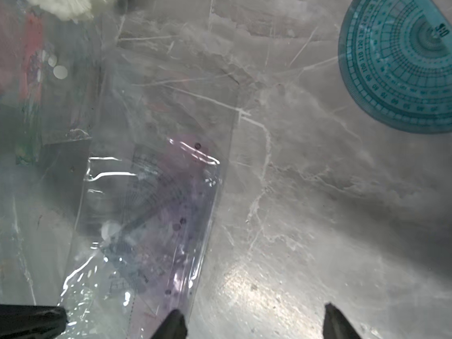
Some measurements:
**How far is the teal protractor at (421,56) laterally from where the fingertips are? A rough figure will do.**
right: 0.09 m

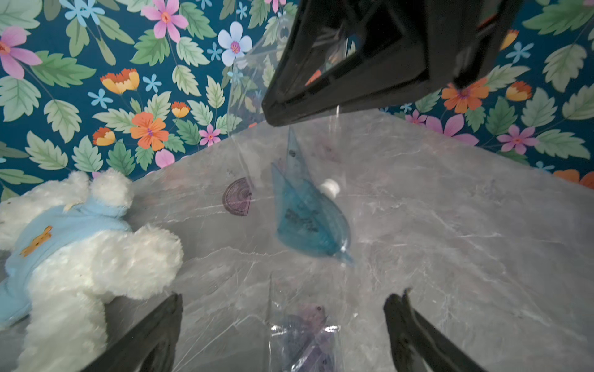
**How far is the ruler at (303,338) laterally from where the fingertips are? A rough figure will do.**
right: 0.02 m

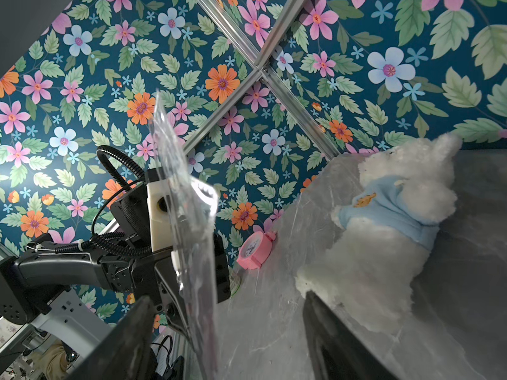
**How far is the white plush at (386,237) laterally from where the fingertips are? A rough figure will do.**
right: 0.21 m

